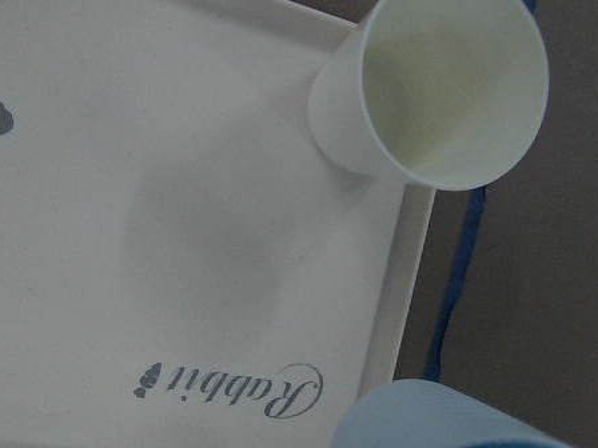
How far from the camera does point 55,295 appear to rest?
25.6 centimetres

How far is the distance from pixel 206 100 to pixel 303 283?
9.3 centimetres

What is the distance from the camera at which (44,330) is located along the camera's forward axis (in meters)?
0.256

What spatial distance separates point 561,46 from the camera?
1.053 ft

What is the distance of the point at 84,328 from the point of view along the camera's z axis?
0.853 feet

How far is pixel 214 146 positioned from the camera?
0.272m

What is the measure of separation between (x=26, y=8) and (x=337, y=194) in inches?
5.96

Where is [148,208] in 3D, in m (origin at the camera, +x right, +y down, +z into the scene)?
(-0.064, -0.007, 0.265)

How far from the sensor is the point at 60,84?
10.01 inches

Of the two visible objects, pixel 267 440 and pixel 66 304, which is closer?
pixel 66 304

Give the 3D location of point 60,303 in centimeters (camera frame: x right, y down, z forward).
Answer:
(-9.9, 3.3, 25.7)

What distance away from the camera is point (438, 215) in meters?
0.304

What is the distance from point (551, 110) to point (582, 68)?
0.093 feet

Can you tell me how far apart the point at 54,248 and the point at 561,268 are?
9.83 inches

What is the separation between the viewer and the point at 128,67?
0.859 ft

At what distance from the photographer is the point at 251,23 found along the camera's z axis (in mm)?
275

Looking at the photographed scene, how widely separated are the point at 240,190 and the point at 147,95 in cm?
5.6

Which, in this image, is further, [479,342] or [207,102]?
[479,342]

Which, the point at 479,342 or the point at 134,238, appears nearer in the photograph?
the point at 134,238

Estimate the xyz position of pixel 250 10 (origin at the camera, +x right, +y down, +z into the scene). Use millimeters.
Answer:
(-21, -94, 274)

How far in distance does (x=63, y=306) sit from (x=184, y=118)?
0.094m

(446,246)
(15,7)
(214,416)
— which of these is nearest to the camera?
(15,7)

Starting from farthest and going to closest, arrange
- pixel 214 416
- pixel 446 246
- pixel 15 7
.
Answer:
pixel 446 246, pixel 214 416, pixel 15 7
